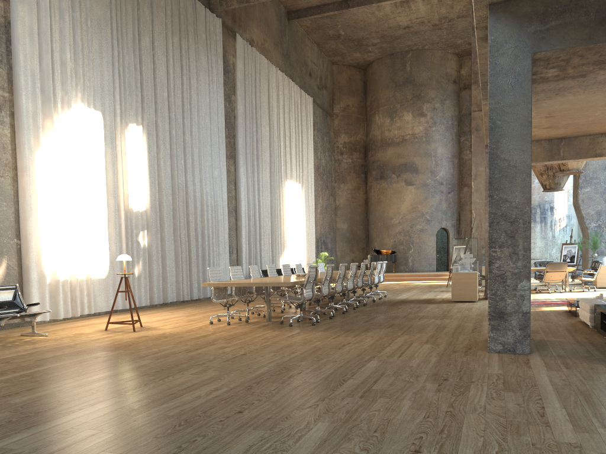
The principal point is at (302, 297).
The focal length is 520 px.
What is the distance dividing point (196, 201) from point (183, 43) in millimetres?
4274

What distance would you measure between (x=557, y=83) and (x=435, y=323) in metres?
4.33

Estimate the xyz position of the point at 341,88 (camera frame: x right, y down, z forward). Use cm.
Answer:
(209, -1130, 2810)

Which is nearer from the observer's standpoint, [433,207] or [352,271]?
[352,271]

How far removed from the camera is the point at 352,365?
5.42m

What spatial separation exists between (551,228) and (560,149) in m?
13.8

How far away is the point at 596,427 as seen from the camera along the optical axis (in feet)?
10.9

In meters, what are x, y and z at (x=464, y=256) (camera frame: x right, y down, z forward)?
(7.14, -1.81, 22.95)

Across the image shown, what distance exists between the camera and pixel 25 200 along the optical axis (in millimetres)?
9509

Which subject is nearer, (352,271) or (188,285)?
(352,271)

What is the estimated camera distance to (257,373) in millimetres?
5160

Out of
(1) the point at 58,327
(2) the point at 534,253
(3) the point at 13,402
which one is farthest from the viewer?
(2) the point at 534,253

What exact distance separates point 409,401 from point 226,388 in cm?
158

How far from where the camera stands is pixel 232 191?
17.4 meters

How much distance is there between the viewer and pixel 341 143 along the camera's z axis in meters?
28.3

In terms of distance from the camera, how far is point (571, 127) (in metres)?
11.3

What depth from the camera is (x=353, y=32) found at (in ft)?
78.7

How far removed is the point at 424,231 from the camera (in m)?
26.8

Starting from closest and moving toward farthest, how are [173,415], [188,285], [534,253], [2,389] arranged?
[173,415], [2,389], [188,285], [534,253]

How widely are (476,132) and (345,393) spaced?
17.8 metres

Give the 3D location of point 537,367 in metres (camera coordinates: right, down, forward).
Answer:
(2.30, 0.69, 5.11)

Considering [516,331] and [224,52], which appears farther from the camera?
[224,52]

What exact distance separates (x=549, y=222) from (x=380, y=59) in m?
12.0
